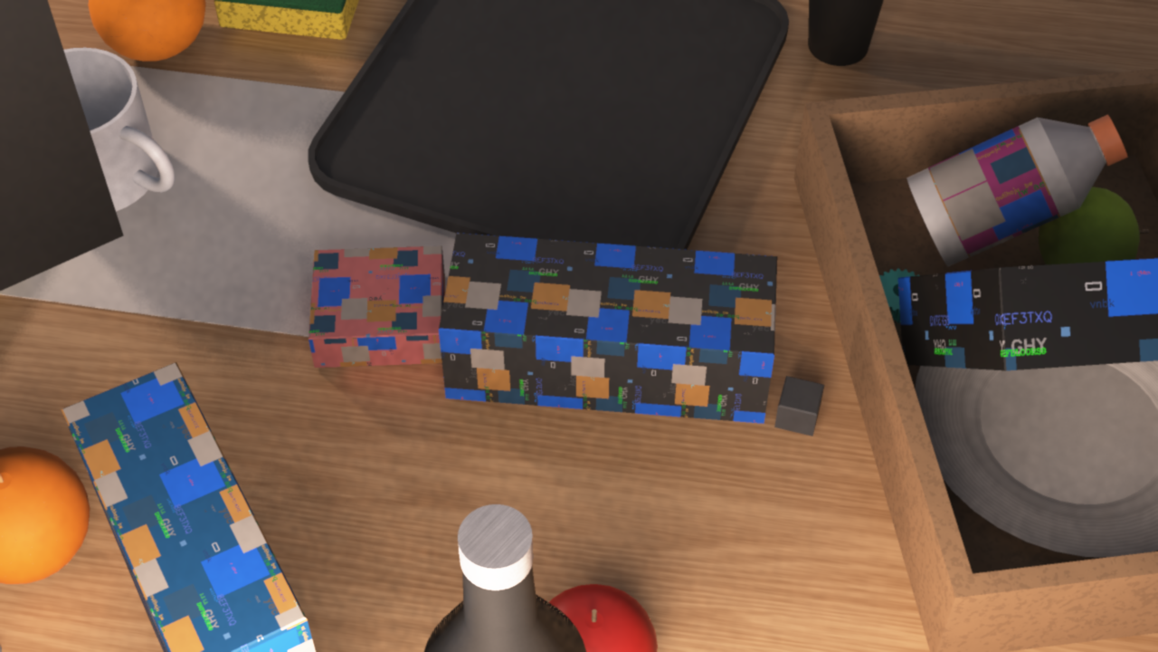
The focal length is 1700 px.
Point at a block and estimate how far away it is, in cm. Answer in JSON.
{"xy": [799, 406], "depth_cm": 105.9}
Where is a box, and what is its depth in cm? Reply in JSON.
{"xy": [609, 327], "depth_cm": 103.3}
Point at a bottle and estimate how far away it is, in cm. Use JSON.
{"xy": [1012, 183], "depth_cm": 106.9}
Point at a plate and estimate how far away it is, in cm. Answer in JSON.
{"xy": [1051, 451], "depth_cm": 105.9}
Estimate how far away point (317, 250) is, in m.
1.12
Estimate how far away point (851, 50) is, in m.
1.26
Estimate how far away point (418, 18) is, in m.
1.30
